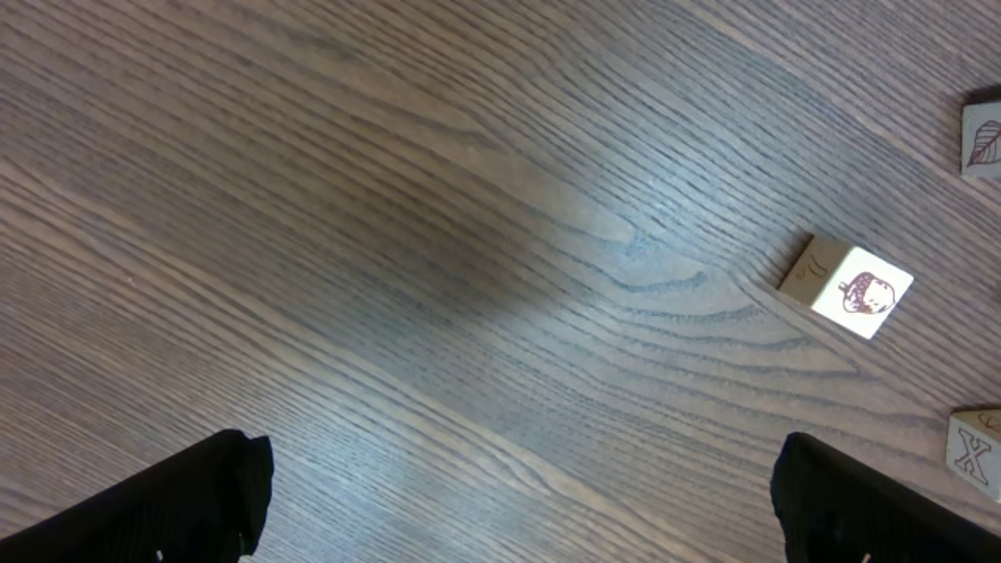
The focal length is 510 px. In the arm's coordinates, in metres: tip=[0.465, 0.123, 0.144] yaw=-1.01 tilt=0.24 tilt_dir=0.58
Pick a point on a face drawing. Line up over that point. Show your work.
Face drawing: pixel (870, 297)
Spot straight below the gripper: (502, 288)
Gap right in the image ≈ 0.152 m
Gap up in the image ≈ 0.005 m
Image right, in the arm's axes = (cos(yaw), sin(yaw)) = (cos(-1.01), sin(-1.01)) = (0.532, -0.847)
Image up, in the arm's axes = (-sin(yaw), cos(yaw)) = (0.847, 0.532)
Move = gap right × image right + gap up × image up = 0.152 × (0.532, -0.847) + 0.005 × (0.847, 0.532) = (0.085, -0.126) m
New position = tip + move = (0.465, 0.123) + (0.085, -0.126) = (0.550, -0.003) m
Length of the move = √(0.085² + (-0.126)²) = 0.152 m
Lined up to begin with (within 0.02 m)? 0.152 ≥ 0.02, so no
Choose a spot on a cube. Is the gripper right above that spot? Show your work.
Cube: pixel (842, 282)
Spot straight below the gripper: (502, 288)
Gap right in the image ≈ 0.139 m
Gap up in the image ≈ 0.011 m
Image right, in the arm's axes = (cos(yaw), sin(yaw)) = (cos(-1.01), sin(-1.01)) = (0.532, -0.847)
Image up, in the arm's axes = (-sin(yaw), cos(yaw)) = (0.847, 0.532)
Move = gap right × image right + gap up × image up = 0.139 × (0.532, -0.847) + 0.011 × (0.847, 0.532) = (0.083, -0.112) m
New position = tip + move = (0.465, 0.123) + (0.083, -0.112) = (0.548, 0.011) m
Length of the move = √(0.083² + (-0.112)²) = 0.139 m
Lined up (within 0.02 m)? 0.139 ≥ 0.02, so no
